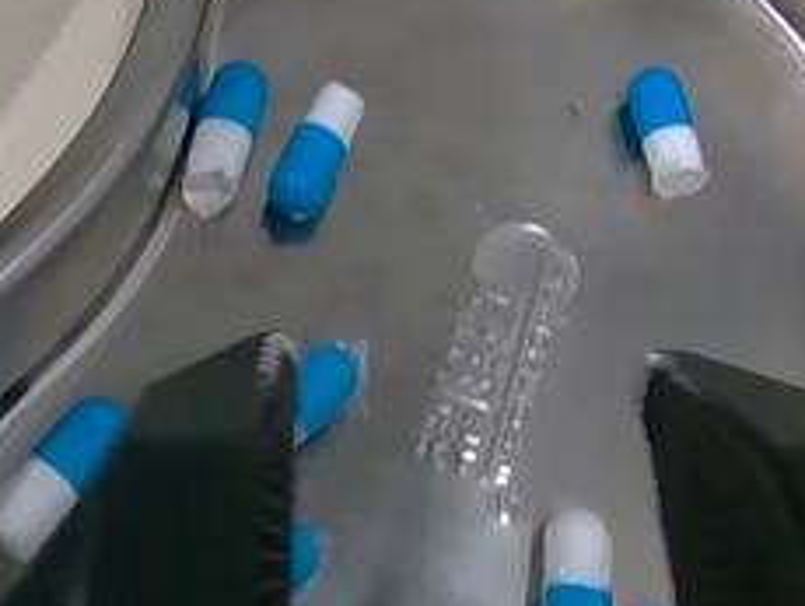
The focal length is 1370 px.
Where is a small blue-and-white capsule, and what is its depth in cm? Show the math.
Pixel: (229, 124)
Opposite edges: (197, 215), (248, 62)
Apparent size = sqrt((248 - 197)^2 + (215 - 62)^2) = 161 px
Actual size: about 2.0 cm
Distance = focal length * actual size / apparent size = 1370 * 2.0 / 161 = 17.0 cm
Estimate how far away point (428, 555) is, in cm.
15.1
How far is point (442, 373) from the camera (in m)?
0.163
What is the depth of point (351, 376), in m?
0.156
